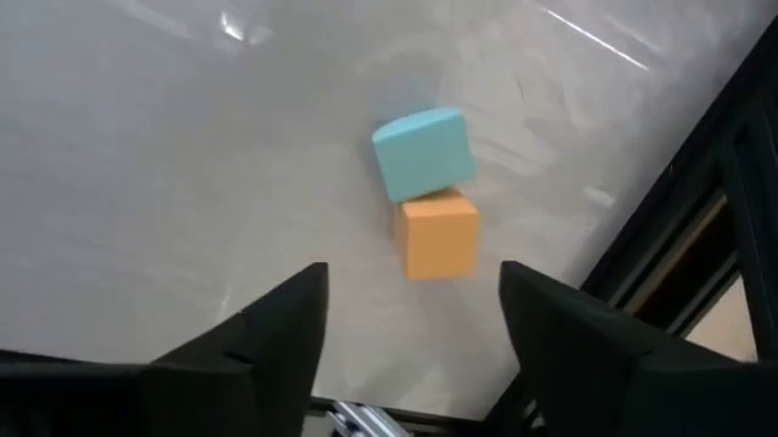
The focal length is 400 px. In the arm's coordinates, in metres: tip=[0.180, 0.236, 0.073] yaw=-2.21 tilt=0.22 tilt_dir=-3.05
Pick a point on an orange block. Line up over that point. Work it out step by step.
Orange block: pixel (439, 238)
Where the gripper would land: (389, 184)
Offset right in the picture: about 0.019 m
Offset up in the picture: about -0.021 m
Picture right, in the arm's axes = (cos(yaw), sin(yaw)) = (cos(-2.21), sin(-2.21)) = (-0.597, -0.803)
Picture up, in the arm's axes = (-sin(yaw), cos(yaw)) = (0.803, -0.597)
Move = offset right * picture right + offset up * picture up = 0.019 * (-0.597, -0.803) + (-0.021) * (0.803, -0.597) = (-0.028, -0.003) m
New position = tip + move = (0.180, 0.236) + (-0.028, -0.003) = (0.152, 0.233) m
Distance to move = sqrt((-0.028)^2 + (-0.003)^2) = 0.028 m
Lined up before moving (within 0.02 m)? 0.028 >= 0.02, so no
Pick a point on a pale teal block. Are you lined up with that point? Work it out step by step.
Pale teal block: pixel (423, 148)
Where the gripper would land: (389, 184)
Offset right in the picture: about 0.014 m
Offset up in the picture: about 0.014 m
Picture right, in the arm's axes = (cos(yaw), sin(yaw)) = (cos(-2.21), sin(-2.21)) = (-0.597, -0.803)
Picture up, in the arm's axes = (-sin(yaw), cos(yaw)) = (0.803, -0.597)
Move = offset right * picture right + offset up * picture up = 0.014 * (-0.597, -0.803) + 0.014 * (0.803, -0.597) = (0.003, -0.020) m
New position = tip + move = (0.180, 0.236) + (0.003, -0.020) = (0.183, 0.216) m
Distance to move = sqrt(0.003^2 + (-0.020)^2) = 0.02022 m
Lined up (within 0.02 m)? 0.02022 >= 0.02, so no
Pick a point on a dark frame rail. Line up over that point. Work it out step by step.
Dark frame rail: pixel (681, 231)
Where the gripper would land: (389, 184)
Offset right in the picture: about 0.152 m
Offset up in the picture: about -0.037 m
Picture right, in the arm's axes = (cos(yaw), sin(yaw)) = (cos(-2.21), sin(-2.21)) = (-0.597, -0.803)
Picture up, in the arm's axes = (-sin(yaw), cos(yaw)) = (0.803, -0.597)
Move = offset right * picture right + offset up * picture up = 0.152 * (-0.597, -0.803) + (-0.037) * (0.803, -0.597) = (-0.120, -0.100) m
New position = tip + move = (0.180, 0.236) + (-0.120, -0.100) = (0.060, 0.136) m
Distance to move = sqrt((-0.120)^2 + (-0.100)^2) = 0.156 m
Lined up before moving (within 0.02 m)? 0.156 >= 0.02, so no
